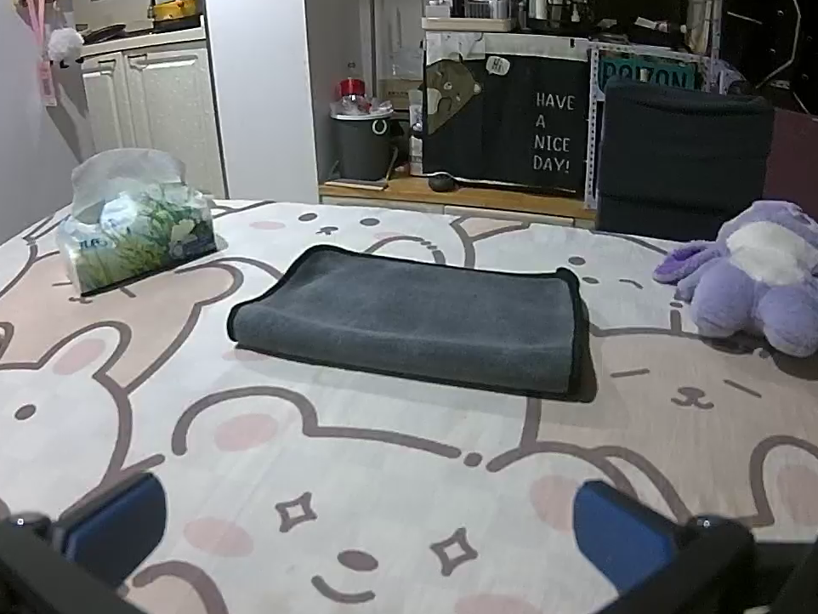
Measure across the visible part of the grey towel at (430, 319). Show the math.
Physical span ≈ 30.5 cm
Edge pixels: (246, 302), (586, 335)
Span in pixels = sqrt((586 - 246)^2 + (335 - 302)^2) = 342 px
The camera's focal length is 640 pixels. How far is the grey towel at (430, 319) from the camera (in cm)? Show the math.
Distance from the camera = focal length * physical span / span in pixels = 640 * 30.5 / 342 = 57.1 cm
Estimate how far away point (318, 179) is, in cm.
246.2
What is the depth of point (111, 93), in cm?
255.2
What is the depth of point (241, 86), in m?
2.34
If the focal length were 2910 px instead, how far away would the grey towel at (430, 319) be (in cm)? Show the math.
Distance from the camera = focal length * physical span / span in pixels = 2910 * 30.5 / 342 = 259.5 cm
